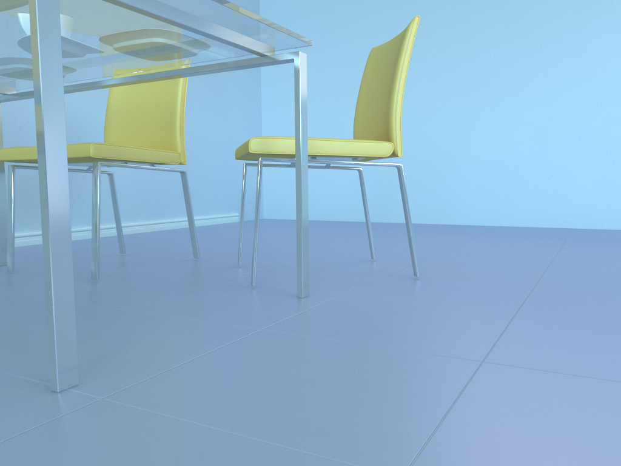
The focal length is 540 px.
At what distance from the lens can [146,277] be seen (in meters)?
1.54

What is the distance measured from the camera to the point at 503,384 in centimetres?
70

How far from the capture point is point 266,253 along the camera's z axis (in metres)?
2.05

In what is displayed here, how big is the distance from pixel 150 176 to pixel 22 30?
200 cm

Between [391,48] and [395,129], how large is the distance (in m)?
0.30

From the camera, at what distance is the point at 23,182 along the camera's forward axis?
2.40 metres

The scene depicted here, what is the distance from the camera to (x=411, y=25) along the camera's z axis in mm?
1421

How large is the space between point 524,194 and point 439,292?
205cm

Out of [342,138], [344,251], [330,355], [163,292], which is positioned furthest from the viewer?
[342,138]

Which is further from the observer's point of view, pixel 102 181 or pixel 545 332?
pixel 102 181

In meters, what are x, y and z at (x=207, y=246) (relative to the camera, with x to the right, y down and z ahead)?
(-0.44, 0.06, 2.31)

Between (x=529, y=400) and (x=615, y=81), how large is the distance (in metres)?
2.71

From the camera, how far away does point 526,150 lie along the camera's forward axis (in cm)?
306

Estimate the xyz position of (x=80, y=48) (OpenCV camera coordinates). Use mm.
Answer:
(-531, -425, 1243)

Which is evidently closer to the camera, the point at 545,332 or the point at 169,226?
the point at 545,332

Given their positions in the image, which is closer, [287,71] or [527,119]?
[527,119]

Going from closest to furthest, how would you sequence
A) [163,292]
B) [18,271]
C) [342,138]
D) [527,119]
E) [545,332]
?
[545,332]
[163,292]
[18,271]
[527,119]
[342,138]

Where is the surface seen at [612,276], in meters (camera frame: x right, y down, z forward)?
(0.83, 0.12, 1.47)

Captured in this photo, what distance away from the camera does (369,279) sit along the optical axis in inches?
57.8

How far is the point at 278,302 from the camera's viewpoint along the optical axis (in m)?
1.20

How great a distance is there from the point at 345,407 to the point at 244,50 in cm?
84

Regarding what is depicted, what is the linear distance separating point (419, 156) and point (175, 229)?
1.58 metres

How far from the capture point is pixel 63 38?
115 cm
